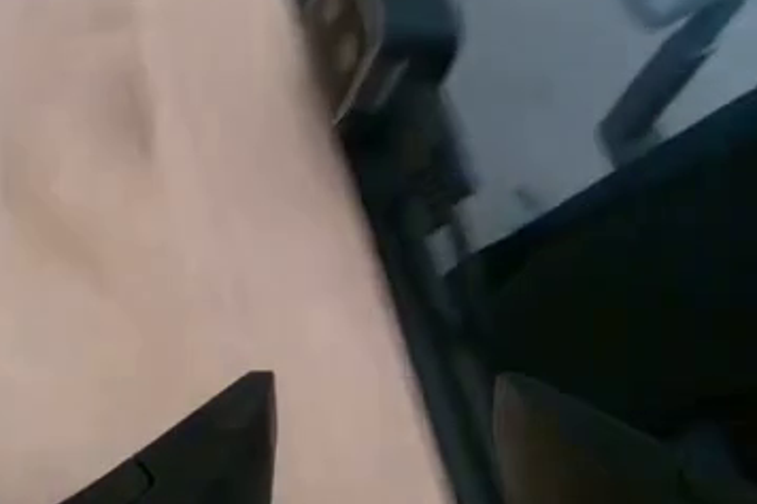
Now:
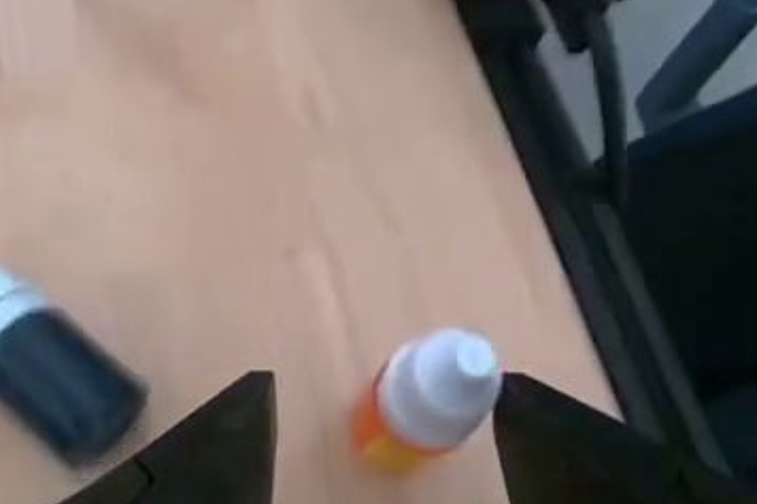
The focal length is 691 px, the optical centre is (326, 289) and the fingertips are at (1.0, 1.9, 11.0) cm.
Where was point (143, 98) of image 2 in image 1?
[57, 287]
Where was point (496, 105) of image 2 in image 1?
[381, 262]
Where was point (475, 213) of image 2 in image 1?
[352, 372]
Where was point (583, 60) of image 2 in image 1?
[443, 233]
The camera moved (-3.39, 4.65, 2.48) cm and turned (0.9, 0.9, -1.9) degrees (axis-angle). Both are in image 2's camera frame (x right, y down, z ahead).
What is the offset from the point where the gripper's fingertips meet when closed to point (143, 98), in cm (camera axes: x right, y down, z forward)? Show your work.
Match in image 1: (57, 287)
Lens distortion: small
Without the rotation = (57, 287) rotated by (-0.9, -0.9, 1.9) degrees = (44, 289)
Parallax in y = 289 - 98 = 191 px
Pixels from centre = 289 - 289 = 0 px
Depth = (focal length · move down - pixels from centre · move ahead) / parallax = (691 · 4.65 - 0 · 2.48) / 191 = (3213.15 - 0) / 191 = 3213.15 / 191 = 16.8 cm
Right of the camera = (x - centre x) · depth / focal length = (143 - 326) · 16.8 / 691 = -4.4 cm
Down from the camera = (y - centre y) · depth / focal length = (98 - 289) · 16.8 / 691 = -4.6 cm
Offset = (right, down, depth) - fingertips = (-4.4, -4.6, 16.8) - (1.0, 1.9, 11.0) = (-5.4, -6.5, 5.8) cm
Would closing now pinch that exact spot? no
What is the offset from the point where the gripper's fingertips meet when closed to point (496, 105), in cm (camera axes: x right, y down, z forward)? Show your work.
Match in image 1: (381, 262)
Lens distortion: small
Without the rotation = (381, 262) rotated by (-0.9, -0.9, 1.9) degrees = (371, 275)
Parallax in y = 275 - 105 = 170 px
Pixels from centre = 275 - 289 = -14 px
Depth = (focal length · move down - pixels from centre · move ahead) / parallax = (691 · 4.65 - (-14) · 2.48) / 170 = (3213.15 - (-34.72)) / 170 = 3247.87 / 170 = 19.1 cm
Right of the camera = (x - centre x) · depth / focal length = (496 - 326) · 19.1 / 691 = 4.7 cm
Down from the camera = (y - centre y) · depth / focal length = (105 - 289) · 19.1 / 691 = -5.1 cm
Offset = (right, down, depth) - fingertips = (4.7, -5.1, 19.1) - (1.0, 1.9, 11.0) = (3.7, -7.0, 8.1) cm
Would closing now pinch that exact spot? no
